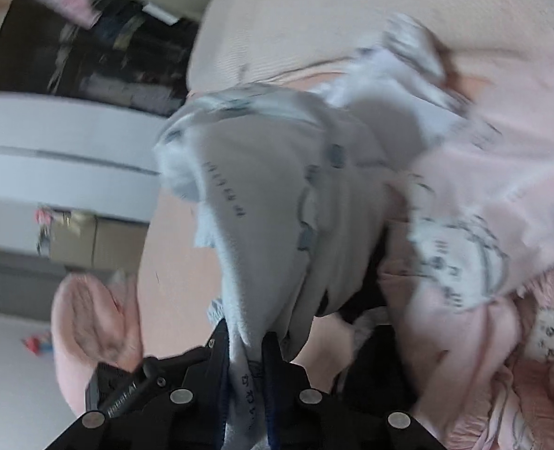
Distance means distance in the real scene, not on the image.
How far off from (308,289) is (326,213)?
1.33 inches

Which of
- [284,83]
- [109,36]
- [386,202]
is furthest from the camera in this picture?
[109,36]

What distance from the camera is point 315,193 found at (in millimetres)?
121

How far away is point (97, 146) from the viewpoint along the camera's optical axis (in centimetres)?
152.5

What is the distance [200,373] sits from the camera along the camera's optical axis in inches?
3.27

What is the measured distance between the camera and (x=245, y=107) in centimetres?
13.3

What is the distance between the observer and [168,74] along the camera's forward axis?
5.177 feet

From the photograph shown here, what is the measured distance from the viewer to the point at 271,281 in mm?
105

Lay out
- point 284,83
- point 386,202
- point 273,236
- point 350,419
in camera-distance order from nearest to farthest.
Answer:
point 350,419 < point 273,236 < point 386,202 < point 284,83

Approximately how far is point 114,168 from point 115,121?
0.314 metres

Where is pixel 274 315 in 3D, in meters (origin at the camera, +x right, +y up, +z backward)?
(-0.001, -0.034, -0.106)

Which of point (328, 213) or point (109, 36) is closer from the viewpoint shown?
point (328, 213)

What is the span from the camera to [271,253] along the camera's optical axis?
4.18 inches

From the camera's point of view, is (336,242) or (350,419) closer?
(350,419)

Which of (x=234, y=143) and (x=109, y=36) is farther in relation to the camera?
(x=109, y=36)

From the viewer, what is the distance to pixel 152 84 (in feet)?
5.124

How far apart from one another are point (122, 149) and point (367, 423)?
75.00 inches

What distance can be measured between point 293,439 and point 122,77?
1.967 meters

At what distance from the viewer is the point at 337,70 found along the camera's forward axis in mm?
285

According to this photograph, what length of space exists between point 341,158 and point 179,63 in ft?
6.150

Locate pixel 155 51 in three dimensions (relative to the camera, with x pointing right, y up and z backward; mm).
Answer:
(-714, 1135, -1480)

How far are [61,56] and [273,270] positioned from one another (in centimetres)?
204.8

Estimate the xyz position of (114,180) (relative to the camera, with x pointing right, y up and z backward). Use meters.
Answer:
(-1.031, 0.322, -1.651)
